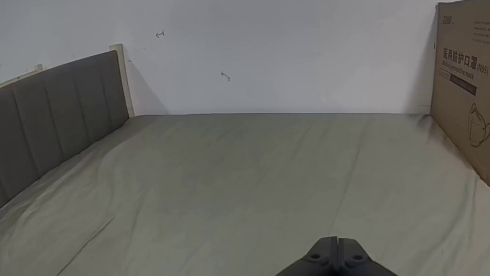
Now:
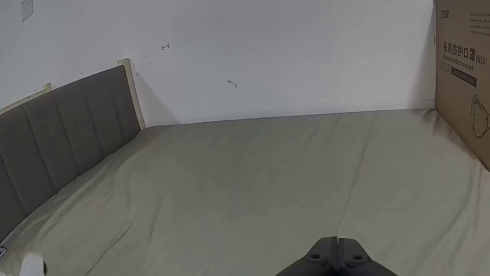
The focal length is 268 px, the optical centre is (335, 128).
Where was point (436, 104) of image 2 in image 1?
[432, 111]
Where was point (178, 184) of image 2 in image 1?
[164, 177]
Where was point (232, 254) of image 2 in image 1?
[218, 255]
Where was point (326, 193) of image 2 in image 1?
[318, 195]
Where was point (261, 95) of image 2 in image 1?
[254, 90]
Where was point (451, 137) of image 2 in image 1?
[446, 144]
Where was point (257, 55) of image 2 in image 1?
[253, 49]
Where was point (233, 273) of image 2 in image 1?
[218, 275]
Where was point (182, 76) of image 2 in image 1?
[175, 66]
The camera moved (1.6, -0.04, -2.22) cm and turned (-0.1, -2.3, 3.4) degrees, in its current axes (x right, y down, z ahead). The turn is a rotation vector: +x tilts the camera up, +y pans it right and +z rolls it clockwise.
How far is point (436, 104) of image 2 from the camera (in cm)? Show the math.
Same point in image 1: (432, 111)
Lens distortion: too large to triangulate
Depth by eye ≈ 116.4 cm
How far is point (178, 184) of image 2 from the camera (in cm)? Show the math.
Same point in image 1: (164, 177)
Lens distortion: too large to triangulate
Depth by eye ≈ 69.0 cm
